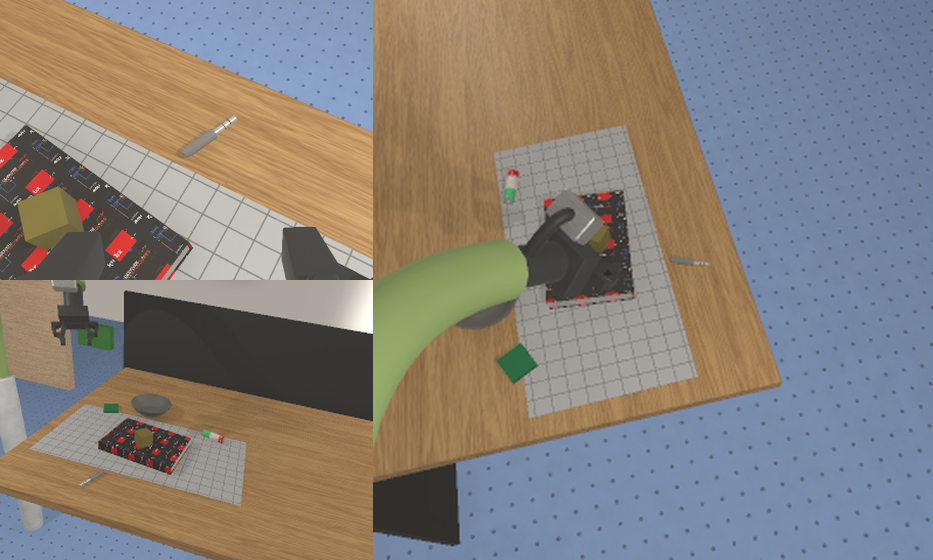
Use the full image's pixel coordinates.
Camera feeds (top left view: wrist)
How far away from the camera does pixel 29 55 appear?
52.5 cm

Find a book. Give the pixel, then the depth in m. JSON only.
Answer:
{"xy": [2, 255], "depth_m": 0.382}

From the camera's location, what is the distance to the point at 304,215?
379 millimetres

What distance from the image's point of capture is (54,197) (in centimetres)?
35.9

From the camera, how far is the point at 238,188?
0.40 meters

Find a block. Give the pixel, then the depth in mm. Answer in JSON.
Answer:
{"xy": [49, 218], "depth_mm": 351}

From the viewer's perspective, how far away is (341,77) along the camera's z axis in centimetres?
137.1

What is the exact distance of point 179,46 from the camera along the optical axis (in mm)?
1538

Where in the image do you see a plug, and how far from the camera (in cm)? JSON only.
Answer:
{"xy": [206, 138], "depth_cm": 42.2}

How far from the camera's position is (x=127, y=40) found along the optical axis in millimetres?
514
